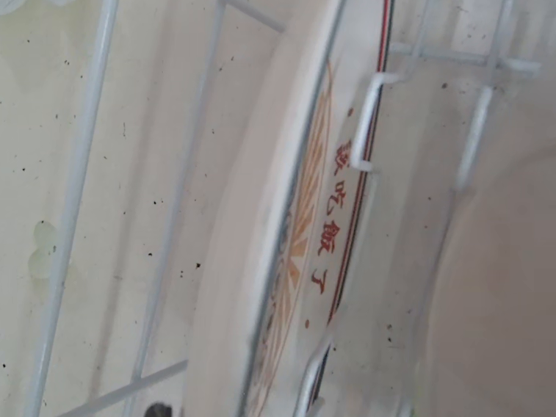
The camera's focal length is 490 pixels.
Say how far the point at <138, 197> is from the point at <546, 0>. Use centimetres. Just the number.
20.0

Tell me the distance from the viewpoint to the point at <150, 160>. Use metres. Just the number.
0.260

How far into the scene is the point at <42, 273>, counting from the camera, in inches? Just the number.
11.2

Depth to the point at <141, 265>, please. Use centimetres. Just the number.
26.5

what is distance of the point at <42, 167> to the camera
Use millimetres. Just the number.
282

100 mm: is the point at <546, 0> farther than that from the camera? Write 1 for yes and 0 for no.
1

